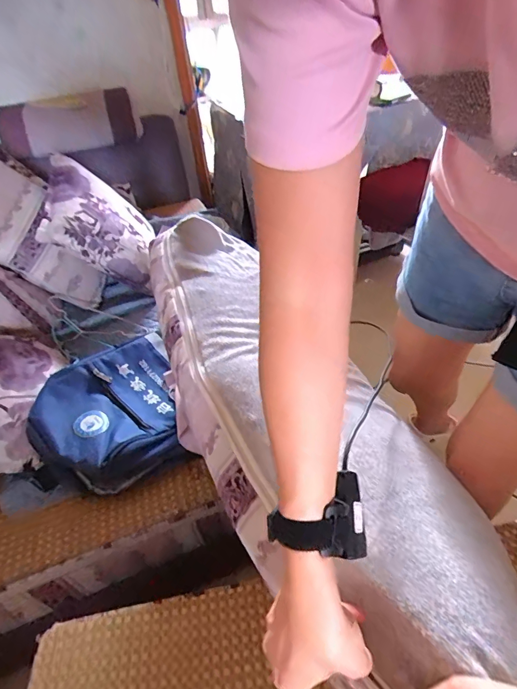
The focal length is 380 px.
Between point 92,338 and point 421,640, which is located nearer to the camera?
point 421,640

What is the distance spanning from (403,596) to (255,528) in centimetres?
16.6

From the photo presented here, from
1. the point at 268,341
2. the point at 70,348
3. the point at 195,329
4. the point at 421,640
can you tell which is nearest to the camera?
the point at 268,341

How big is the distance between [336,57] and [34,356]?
0.89m

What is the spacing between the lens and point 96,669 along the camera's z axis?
515 mm

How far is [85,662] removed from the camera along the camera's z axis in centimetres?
52.1

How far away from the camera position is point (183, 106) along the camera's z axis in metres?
2.04

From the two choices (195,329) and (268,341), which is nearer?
(268,341)

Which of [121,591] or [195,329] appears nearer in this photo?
[195,329]

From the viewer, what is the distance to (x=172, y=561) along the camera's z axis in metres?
0.75

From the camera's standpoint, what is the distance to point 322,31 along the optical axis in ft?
0.62

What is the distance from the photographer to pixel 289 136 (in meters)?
0.21

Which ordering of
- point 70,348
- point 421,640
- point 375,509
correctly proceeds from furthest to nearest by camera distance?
1. point 70,348
2. point 375,509
3. point 421,640

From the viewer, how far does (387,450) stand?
48.1cm

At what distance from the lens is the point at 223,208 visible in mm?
2016

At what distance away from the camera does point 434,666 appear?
30.6 centimetres

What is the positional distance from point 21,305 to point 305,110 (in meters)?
1.08

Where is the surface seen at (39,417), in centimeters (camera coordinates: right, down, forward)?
(-41.8, 14.1, 73.3)

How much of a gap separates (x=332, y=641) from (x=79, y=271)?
3.928ft

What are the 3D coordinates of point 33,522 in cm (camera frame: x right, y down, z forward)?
(-40.3, 31.7, 68.5)

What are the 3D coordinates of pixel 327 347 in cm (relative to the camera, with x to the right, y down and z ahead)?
(4.9, 0.2, 27.2)

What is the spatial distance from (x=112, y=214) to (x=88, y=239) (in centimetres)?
16.7

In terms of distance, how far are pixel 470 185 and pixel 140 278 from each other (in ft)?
3.20
